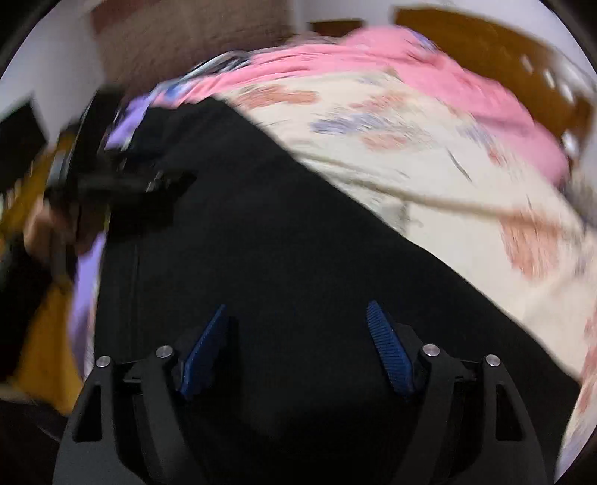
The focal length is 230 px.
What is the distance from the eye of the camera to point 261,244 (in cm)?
15.8

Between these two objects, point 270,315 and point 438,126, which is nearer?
point 270,315

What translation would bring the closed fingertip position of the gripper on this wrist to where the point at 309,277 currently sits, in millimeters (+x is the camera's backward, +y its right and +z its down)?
(-8, 5, -19)

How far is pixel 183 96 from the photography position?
58.7cm

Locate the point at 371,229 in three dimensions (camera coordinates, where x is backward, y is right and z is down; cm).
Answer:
(-14.5, 4.7, -1.2)

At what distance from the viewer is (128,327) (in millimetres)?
126

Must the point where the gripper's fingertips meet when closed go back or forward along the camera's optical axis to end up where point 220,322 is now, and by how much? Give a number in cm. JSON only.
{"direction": "back", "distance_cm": 2.5}

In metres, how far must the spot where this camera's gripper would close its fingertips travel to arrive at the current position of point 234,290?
0.044

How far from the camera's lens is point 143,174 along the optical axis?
0.547 feet

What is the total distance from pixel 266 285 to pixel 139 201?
5.35 inches

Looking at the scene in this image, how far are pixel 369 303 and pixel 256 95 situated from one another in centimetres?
41.5

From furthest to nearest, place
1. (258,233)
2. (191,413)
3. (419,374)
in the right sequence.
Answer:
(258,233) > (191,413) > (419,374)

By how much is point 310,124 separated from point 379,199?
0.582 feet

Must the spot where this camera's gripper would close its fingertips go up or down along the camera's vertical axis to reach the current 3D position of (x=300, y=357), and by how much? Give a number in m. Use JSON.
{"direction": "down", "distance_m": 0.021}

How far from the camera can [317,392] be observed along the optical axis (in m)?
0.098

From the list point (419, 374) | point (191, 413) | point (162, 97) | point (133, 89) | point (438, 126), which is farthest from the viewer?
point (133, 89)

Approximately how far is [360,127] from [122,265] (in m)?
0.315

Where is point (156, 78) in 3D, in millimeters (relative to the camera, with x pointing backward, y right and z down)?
(-2349, -2240, -2649)

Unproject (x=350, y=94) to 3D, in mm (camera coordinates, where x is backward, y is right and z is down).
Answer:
(-358, 97, -290)

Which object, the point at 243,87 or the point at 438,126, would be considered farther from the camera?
the point at 243,87

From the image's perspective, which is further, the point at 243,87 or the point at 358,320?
the point at 243,87

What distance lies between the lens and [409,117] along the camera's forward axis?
284 millimetres

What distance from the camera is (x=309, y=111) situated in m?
0.324

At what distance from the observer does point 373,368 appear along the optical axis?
0.100 m

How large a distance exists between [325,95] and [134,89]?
392.0cm

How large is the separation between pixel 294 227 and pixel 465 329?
0.426 feet

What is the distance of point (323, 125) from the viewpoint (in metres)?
0.283
